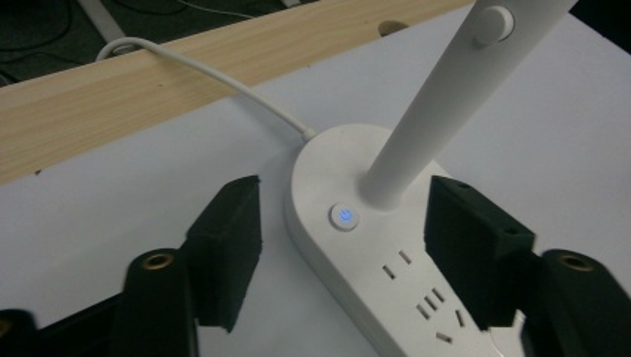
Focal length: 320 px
If I'm looking through this camera, how far away is the spot at pixel column 539, row 341? [cm] Roughly is fine.
6
What depth would a depth sensor at the camera report for the spot at pixel column 61, row 253? [cm] Roughly is fine.
16
Give me the range from the camera to the small round knob at column 494, row 23. [cm] Roughly is fine.
9
Can you measure the spot at pixel column 540, row 307 to the small round knob at column 494, row 23? [cm] Roughly is fine.
7
quick check: the spot at pixel column 304, row 247 or the spot at pixel column 51, row 79 closer to cam?
spot at pixel column 304, row 247
Distance between the spot at pixel column 61, row 253 and the spot at pixel column 253, row 299 please
[cm] Roughly is fine.
10
